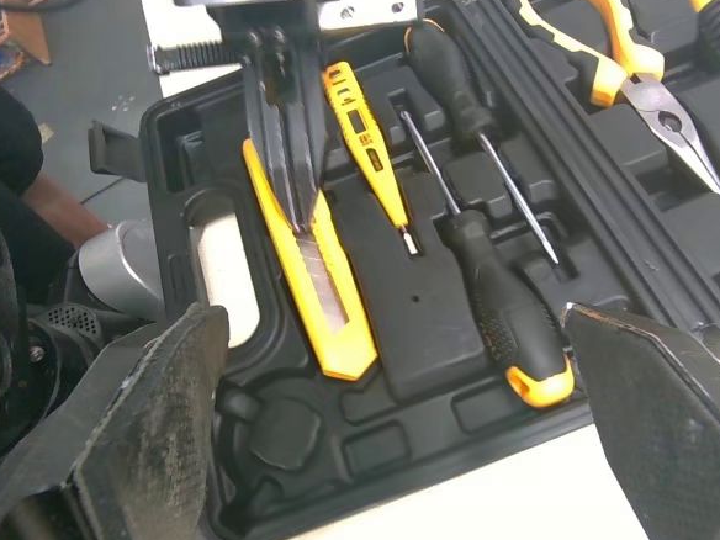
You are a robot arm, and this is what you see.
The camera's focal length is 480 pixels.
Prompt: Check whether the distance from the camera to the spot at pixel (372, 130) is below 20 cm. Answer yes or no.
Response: No.

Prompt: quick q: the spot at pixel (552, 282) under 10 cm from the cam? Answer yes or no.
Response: No.

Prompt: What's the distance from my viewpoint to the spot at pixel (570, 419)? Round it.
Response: Somewhere near 17 cm.

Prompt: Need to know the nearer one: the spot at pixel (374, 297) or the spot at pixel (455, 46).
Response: The spot at pixel (374, 297), by the look of it.

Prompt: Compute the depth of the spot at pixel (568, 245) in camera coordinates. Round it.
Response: 20 cm from the camera.

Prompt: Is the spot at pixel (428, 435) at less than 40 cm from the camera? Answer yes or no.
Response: Yes.

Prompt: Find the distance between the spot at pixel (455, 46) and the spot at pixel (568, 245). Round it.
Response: Straight line: 12 cm.

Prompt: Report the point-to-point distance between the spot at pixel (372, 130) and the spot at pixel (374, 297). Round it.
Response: roughly 9 cm

